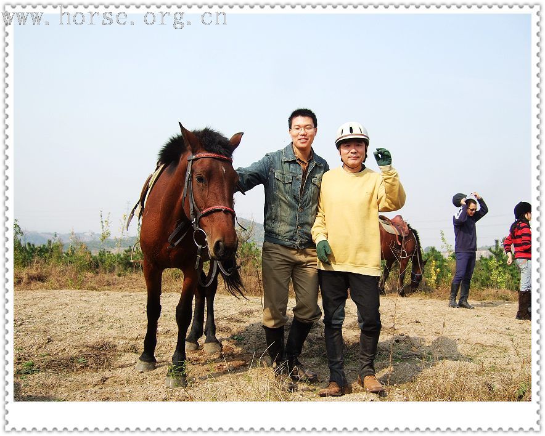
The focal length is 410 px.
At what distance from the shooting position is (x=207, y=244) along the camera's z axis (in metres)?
3.33

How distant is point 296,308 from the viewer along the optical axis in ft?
12.6

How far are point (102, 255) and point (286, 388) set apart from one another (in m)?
8.28

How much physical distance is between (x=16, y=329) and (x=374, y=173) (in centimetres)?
494

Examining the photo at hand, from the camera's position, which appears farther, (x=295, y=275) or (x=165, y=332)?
(x=165, y=332)

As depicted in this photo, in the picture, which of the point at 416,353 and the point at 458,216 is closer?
the point at 416,353

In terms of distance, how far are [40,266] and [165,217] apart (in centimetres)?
687

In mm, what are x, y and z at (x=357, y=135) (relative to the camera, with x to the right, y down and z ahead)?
(719, -703, 3445)

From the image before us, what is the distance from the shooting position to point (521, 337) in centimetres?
557

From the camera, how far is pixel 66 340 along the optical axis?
5023mm

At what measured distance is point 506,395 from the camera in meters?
3.31

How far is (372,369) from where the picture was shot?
3568 millimetres

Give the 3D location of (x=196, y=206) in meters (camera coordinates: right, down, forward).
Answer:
(-0.66, -0.10, 3.50)

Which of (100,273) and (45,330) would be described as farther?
(100,273)

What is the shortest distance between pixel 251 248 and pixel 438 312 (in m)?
5.85

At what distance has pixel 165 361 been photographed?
15.1 ft

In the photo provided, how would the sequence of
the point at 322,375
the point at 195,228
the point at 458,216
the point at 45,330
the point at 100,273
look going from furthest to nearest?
the point at 100,273
the point at 458,216
the point at 45,330
the point at 322,375
the point at 195,228

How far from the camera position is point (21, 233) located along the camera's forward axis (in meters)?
9.53

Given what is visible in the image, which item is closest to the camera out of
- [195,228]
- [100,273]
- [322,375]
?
[195,228]

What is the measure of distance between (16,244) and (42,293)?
3482 mm

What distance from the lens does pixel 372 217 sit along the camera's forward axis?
11.4ft

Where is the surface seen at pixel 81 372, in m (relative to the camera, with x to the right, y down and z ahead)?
(-1.98, 1.60, 4.21)

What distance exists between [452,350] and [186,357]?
3.22 m
